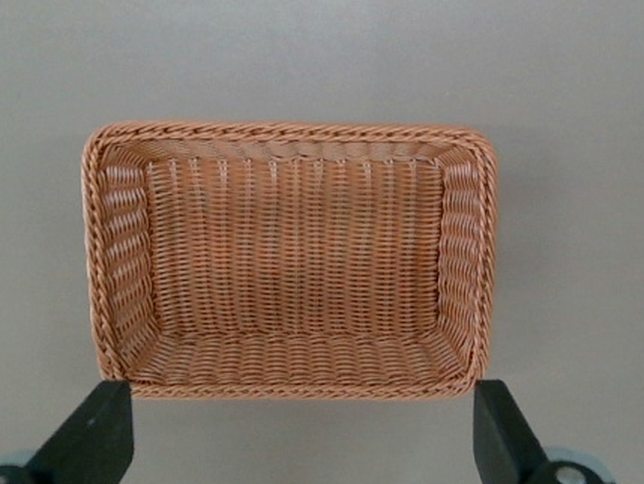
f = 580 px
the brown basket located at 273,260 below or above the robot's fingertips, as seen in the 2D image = above
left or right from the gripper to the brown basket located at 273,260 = left
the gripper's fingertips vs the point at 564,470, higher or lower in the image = higher
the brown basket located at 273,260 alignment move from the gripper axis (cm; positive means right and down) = [-5, 5]
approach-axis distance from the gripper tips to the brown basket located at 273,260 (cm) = 39
